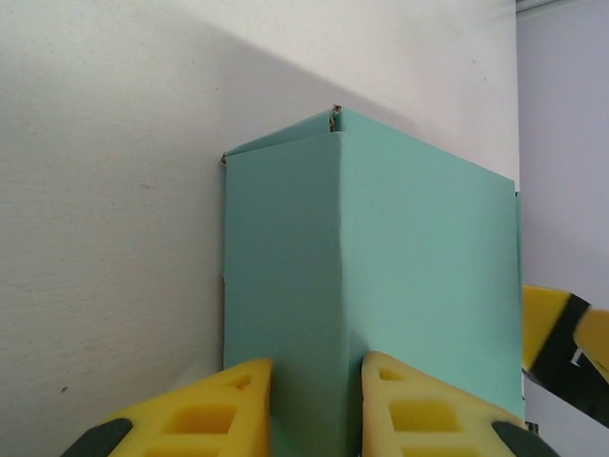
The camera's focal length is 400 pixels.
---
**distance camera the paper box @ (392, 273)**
4 inches.

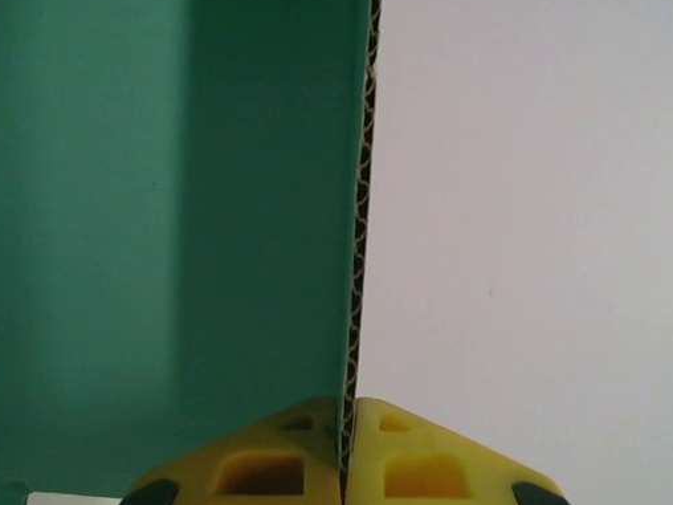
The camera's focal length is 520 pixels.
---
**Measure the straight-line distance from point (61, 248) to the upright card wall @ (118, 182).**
1 inch.

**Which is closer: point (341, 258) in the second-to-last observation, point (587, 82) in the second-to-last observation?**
Point (341, 258) in the second-to-last observation.

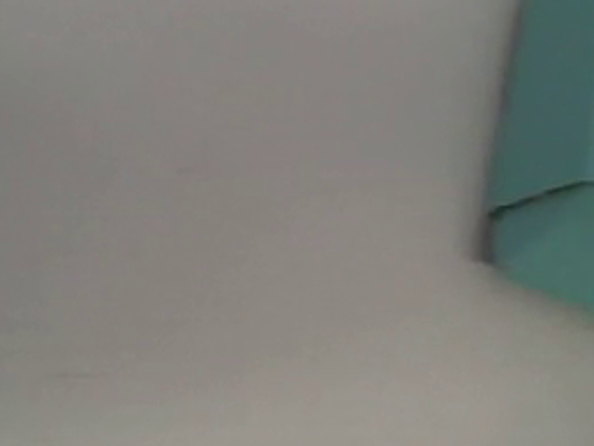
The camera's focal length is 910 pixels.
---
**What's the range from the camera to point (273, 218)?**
8 inches.

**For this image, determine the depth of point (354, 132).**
9 inches.

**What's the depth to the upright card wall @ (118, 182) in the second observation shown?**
5 inches.

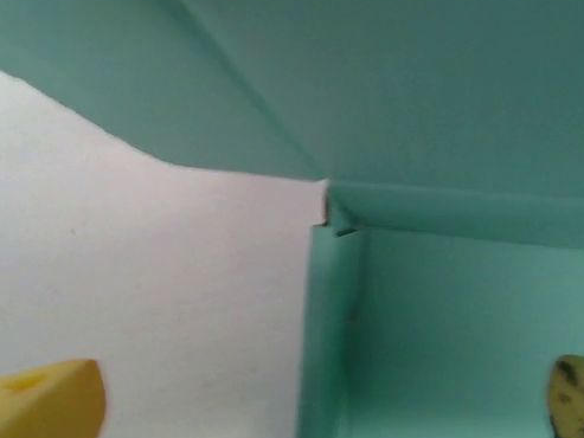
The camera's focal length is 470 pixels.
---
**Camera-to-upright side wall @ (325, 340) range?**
6 inches.

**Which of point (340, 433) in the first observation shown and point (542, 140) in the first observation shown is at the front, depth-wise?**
Point (340, 433) in the first observation shown.

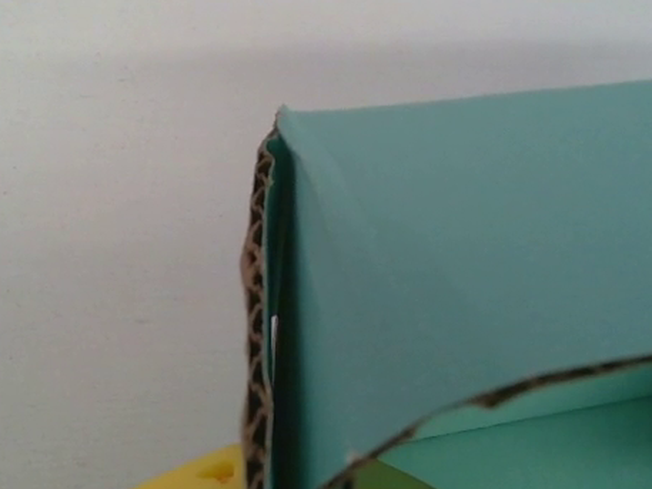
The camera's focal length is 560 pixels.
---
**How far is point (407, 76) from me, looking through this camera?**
7 inches.

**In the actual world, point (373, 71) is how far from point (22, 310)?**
5 inches.

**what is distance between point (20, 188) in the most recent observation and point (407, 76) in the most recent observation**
5 inches.

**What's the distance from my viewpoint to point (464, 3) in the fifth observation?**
8 inches.

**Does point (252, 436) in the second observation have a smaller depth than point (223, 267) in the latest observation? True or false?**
True.

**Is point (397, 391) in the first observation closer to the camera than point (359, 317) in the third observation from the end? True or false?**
True.

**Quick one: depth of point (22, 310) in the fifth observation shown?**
5 inches.

